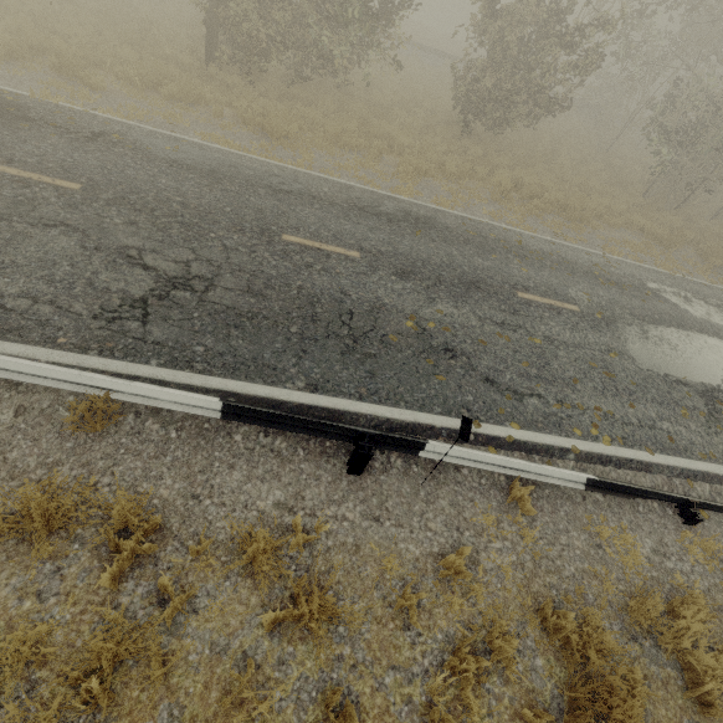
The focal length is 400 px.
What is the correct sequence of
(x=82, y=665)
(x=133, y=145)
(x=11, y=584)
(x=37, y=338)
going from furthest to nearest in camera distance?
(x=133, y=145) → (x=37, y=338) → (x=11, y=584) → (x=82, y=665)

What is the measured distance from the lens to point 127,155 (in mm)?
8134

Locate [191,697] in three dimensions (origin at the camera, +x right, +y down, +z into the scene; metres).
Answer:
(-1.36, 2.69, 3.13)

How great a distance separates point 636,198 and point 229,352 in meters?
18.7

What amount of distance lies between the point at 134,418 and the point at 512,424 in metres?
5.06

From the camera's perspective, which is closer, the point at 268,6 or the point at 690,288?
the point at 690,288

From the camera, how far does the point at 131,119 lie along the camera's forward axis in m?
9.50

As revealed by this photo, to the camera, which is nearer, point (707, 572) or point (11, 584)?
point (11, 584)

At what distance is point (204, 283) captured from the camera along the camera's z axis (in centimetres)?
613

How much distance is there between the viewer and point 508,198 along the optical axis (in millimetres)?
13037

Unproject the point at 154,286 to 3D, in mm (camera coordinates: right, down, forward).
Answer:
(-3018, -1089, 5829)

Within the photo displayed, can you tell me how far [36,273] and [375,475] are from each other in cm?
529

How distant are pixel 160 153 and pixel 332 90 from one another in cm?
940

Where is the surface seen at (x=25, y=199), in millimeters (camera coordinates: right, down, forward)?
(-5304, -2551, 6332)

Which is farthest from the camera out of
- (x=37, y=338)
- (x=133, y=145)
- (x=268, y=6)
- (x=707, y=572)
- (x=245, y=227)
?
(x=268, y=6)

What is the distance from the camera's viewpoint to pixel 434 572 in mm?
4306

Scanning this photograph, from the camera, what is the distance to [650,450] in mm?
6338

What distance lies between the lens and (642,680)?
3.94 metres

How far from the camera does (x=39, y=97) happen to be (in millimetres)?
9014

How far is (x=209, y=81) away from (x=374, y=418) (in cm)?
1292

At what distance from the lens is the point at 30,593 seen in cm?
331

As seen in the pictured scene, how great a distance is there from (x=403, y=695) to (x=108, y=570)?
110 inches

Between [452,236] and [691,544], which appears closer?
[691,544]
